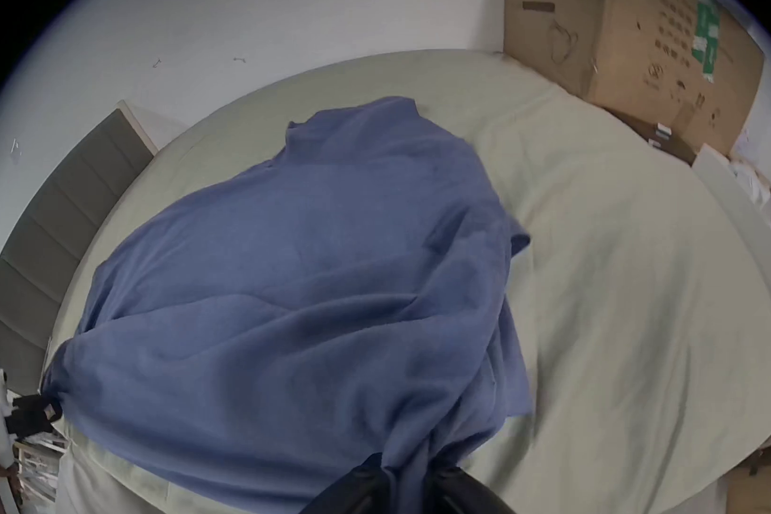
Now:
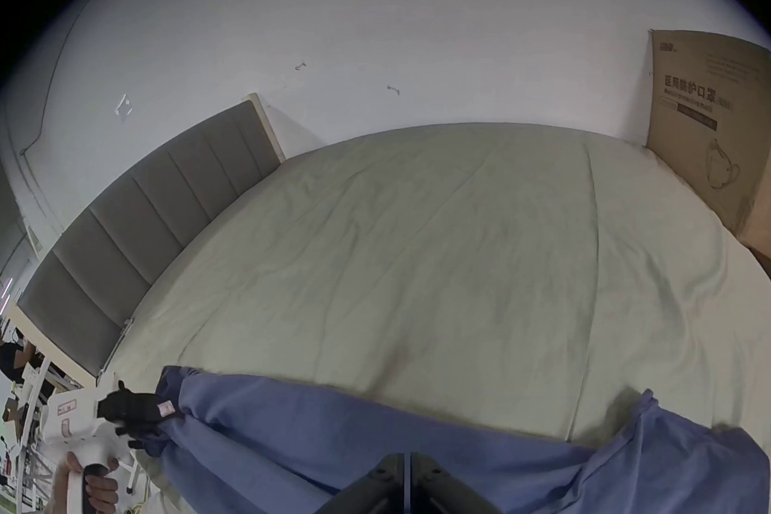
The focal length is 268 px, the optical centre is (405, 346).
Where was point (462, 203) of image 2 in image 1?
[249, 139]
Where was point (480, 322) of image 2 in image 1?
[213, 218]
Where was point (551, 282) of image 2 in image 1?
[279, 167]
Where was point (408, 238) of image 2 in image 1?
[200, 182]
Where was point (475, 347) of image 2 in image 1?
[204, 236]
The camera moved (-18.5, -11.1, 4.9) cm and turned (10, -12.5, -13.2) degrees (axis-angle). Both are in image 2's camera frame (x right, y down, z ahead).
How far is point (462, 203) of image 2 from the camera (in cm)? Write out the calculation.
In image 1: (249, 139)
Lens distortion: too large to triangulate
Depth ≈ 35.2 cm
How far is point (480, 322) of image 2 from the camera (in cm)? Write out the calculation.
In image 1: (213, 218)
Lens distortion: too large to triangulate
Depth ≈ 22.9 cm
